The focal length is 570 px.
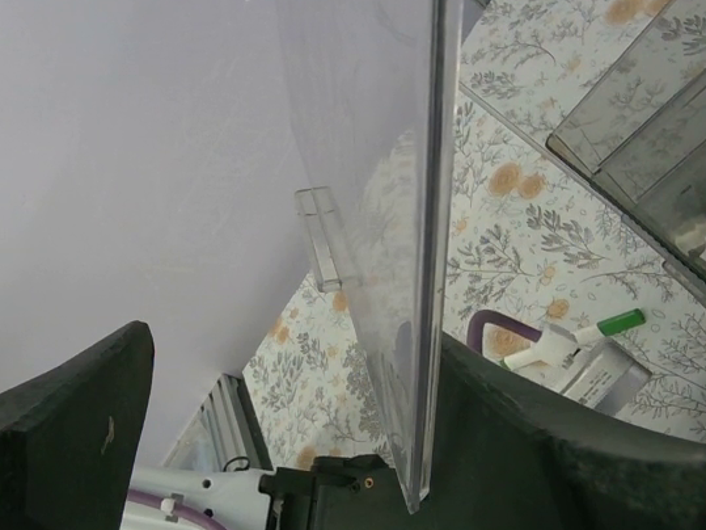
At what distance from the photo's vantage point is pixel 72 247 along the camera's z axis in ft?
2.549

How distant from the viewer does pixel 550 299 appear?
0.526 m

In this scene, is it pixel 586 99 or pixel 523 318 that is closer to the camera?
pixel 523 318

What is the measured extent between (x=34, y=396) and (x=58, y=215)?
76.4 centimetres

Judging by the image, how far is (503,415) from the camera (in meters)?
0.086

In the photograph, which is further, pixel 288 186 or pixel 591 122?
pixel 288 186

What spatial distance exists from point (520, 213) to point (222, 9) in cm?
45.8

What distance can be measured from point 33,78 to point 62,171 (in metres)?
0.125

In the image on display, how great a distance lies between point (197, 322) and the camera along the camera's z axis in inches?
35.74

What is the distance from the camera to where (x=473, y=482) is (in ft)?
0.325

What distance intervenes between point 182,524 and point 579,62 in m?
0.575

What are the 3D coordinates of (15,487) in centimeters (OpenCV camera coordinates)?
(-4.3, 2.9, 6.8)

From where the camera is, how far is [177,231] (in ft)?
2.722

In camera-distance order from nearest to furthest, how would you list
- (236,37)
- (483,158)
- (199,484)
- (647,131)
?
(199,484), (647,131), (483,158), (236,37)

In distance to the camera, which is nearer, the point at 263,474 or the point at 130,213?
the point at 263,474

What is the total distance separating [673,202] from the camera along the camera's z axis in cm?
47.7

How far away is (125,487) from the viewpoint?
117 mm

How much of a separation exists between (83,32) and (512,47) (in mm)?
534

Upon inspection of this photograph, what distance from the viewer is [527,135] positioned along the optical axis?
25.03 inches

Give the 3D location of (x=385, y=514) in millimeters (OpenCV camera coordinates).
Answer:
(14, 112, 257)

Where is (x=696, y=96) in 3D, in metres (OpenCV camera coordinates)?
(0.280, -0.139, 0.502)

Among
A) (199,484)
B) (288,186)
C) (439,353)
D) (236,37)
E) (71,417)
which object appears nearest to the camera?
(71,417)

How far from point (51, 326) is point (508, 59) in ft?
2.428
